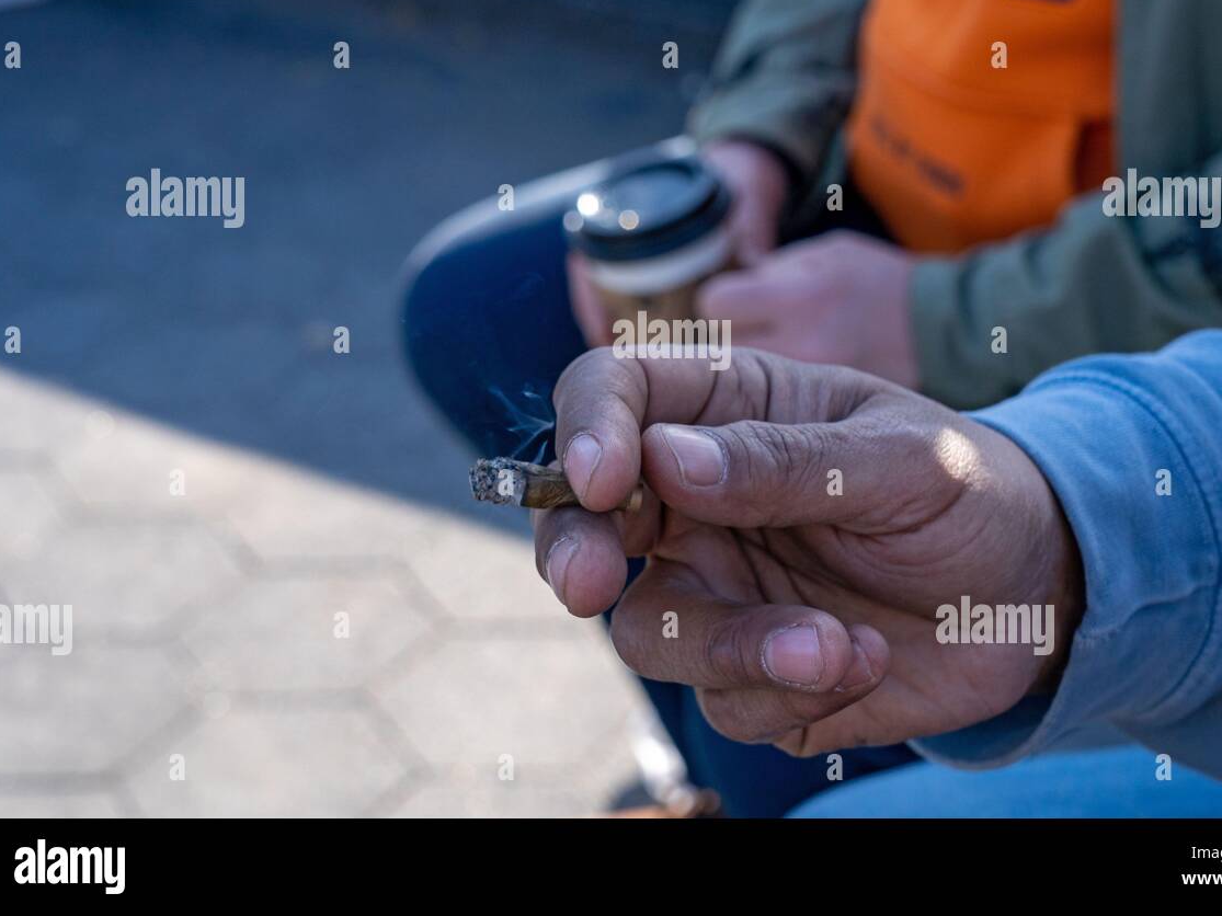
[request] Width across the disposable coffee cup at (653, 238), please. I need it in m. Format: JSON
[reply] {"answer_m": 0.08}
[request] real length of the hexagonal paving tile at (272, 767) (m)? Format: JSON
[reply] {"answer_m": 0.21}
[request] What's the distance to the hexagonal paving tile at (272, 767) from the camera position (m)? Format: JSON
[reply] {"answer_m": 1.71}
